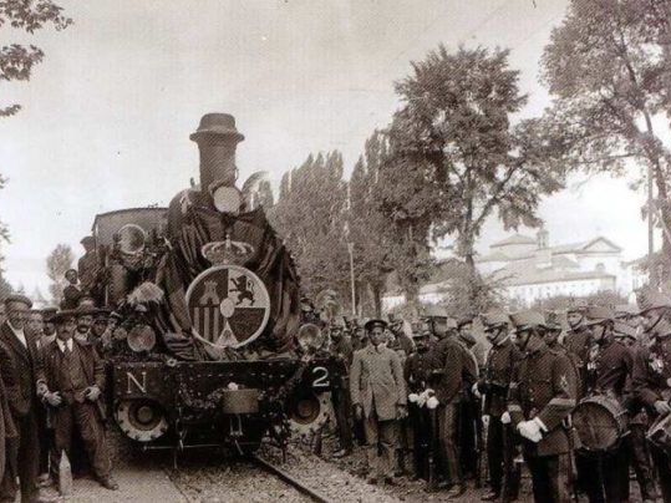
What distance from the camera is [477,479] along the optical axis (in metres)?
8.50

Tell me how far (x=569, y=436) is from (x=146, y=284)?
4.79m

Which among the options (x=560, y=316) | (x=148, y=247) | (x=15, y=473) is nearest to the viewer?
(x=15, y=473)

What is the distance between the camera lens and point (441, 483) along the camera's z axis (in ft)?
27.8

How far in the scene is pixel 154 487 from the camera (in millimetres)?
8505

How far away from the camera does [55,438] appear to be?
834 cm

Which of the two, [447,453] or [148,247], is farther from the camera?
[148,247]

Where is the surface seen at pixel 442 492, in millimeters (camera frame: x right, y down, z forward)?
(1114, 2507, 8178)

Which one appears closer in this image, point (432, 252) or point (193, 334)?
point (193, 334)

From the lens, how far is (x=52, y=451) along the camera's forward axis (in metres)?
8.43

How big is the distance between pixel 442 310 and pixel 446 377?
82 centimetres

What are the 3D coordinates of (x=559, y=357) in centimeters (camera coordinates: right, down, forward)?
(175, 83, 613)

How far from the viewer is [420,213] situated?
109 ft

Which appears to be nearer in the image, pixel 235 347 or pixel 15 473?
pixel 15 473

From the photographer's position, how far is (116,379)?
27.1ft

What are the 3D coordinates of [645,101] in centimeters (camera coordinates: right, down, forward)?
(691, -334, 1754)

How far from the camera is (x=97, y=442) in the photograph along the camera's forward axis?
332 inches

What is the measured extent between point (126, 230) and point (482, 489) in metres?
5.11

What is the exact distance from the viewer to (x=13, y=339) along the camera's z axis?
734 centimetres

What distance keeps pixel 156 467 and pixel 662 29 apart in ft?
38.7

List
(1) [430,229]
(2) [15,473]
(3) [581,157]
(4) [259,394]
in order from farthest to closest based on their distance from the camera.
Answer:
(1) [430,229] → (3) [581,157] → (4) [259,394] → (2) [15,473]

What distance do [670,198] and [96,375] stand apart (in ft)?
45.0

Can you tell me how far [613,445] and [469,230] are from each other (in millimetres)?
27710
